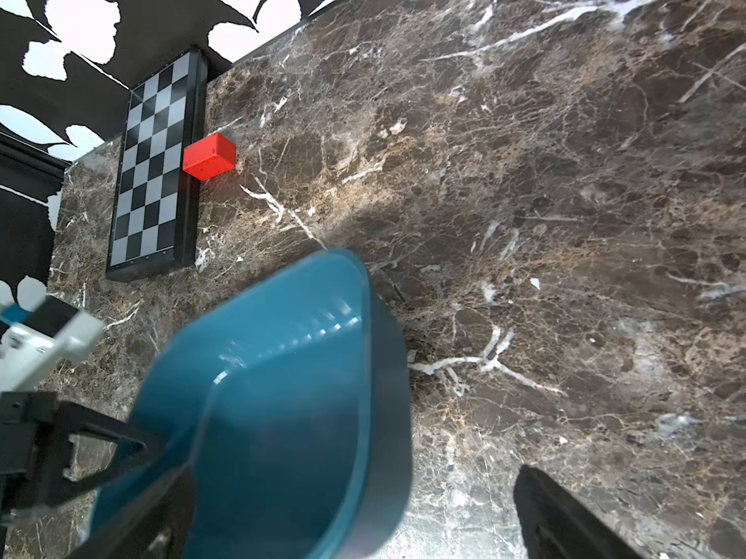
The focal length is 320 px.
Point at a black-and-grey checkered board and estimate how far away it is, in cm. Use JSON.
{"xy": [150, 166], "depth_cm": 42.4}
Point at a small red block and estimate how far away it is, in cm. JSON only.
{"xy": [208, 154], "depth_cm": 37.4}
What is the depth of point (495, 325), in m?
0.234
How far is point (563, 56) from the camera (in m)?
0.244
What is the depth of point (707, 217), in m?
0.192
